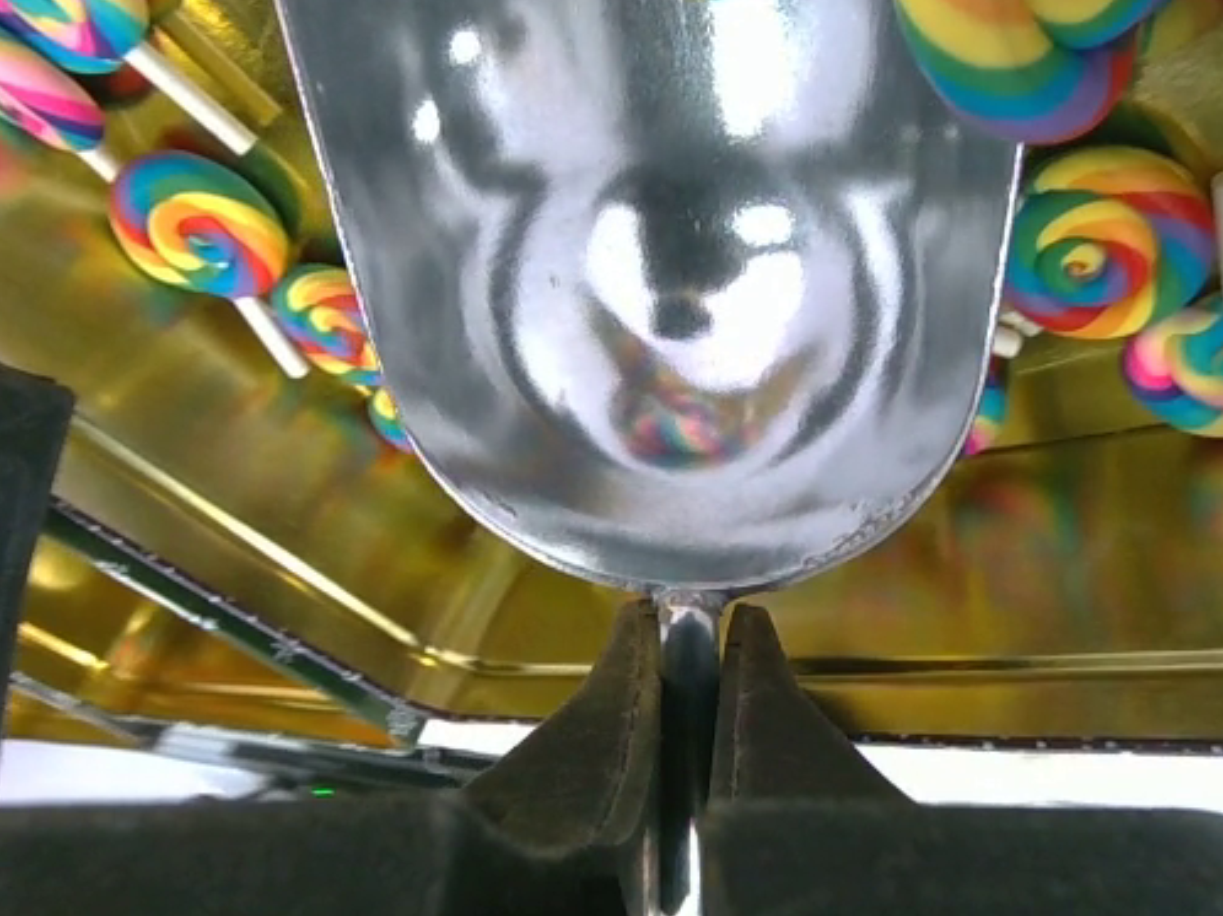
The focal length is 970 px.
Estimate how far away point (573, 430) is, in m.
0.100
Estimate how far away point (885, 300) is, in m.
0.094
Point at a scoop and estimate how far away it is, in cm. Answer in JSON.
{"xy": [676, 241], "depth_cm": 9.3}
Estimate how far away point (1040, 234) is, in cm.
10.6
